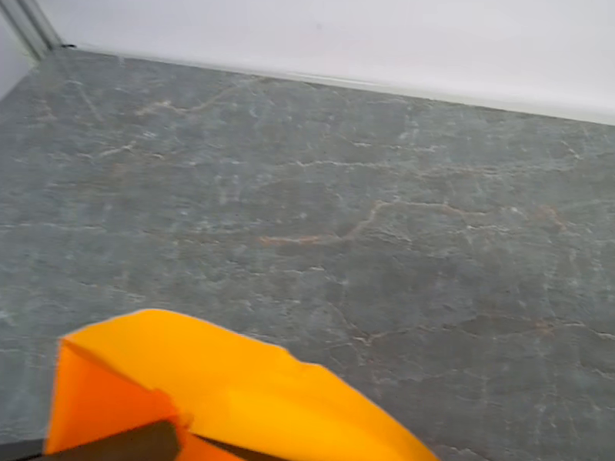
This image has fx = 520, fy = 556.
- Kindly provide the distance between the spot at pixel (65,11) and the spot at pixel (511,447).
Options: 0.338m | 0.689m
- 0.689m
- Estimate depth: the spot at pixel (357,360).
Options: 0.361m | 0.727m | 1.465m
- 0.361m
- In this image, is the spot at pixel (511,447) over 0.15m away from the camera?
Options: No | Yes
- Yes
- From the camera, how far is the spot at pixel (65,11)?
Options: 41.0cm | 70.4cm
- 70.4cm
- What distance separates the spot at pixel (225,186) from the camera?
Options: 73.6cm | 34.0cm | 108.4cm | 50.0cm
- 50.0cm
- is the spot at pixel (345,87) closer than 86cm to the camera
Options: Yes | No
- Yes
